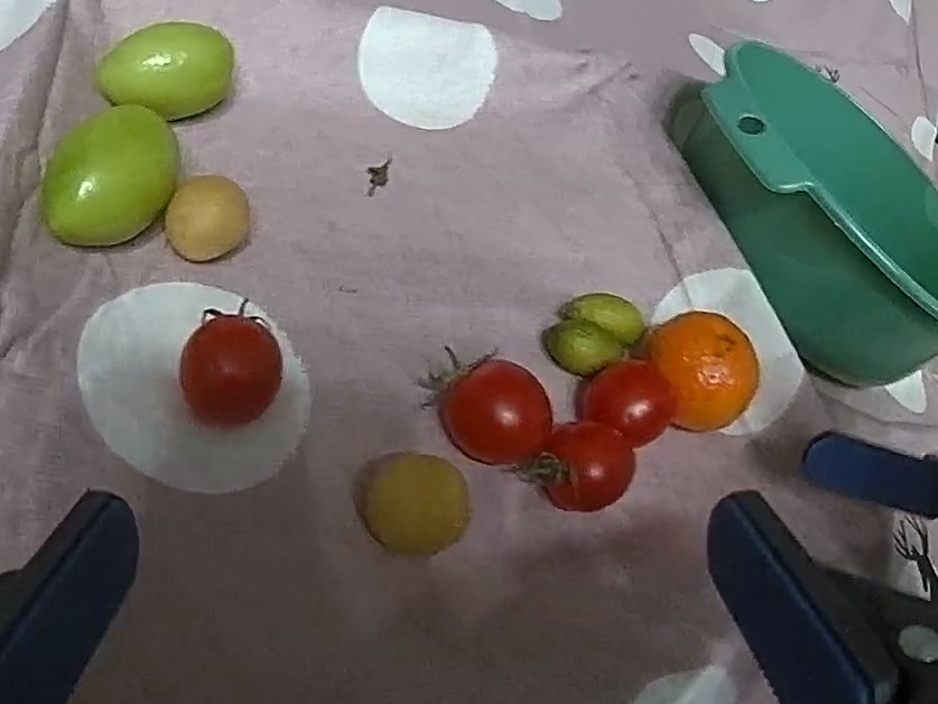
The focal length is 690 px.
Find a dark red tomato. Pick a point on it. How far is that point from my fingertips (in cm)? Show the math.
Where the fingertips would meet: pixel (431, 479), depth ≈ 13.1 cm
Dark red tomato: pixel (495, 411), depth ≈ 19.0 cm
Forward = object depth − fingertip depth = 19.0 − 13.1 = 5.9 cm
Right of the fingertips ≈ 1.8 cm
Down from the fingertips ≈ -0.4 cm
Total distance = √(forward² + right² + down²) = √(5.9² + 1.8² + (-0.4)²) = 6.2 cm
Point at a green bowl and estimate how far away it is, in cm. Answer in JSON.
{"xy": [863, 260], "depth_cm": 24.2}
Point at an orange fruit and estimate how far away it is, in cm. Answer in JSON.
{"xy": [707, 355], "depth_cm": 22.3}
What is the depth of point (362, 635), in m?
0.152
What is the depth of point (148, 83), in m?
0.220
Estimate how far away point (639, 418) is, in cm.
21.0
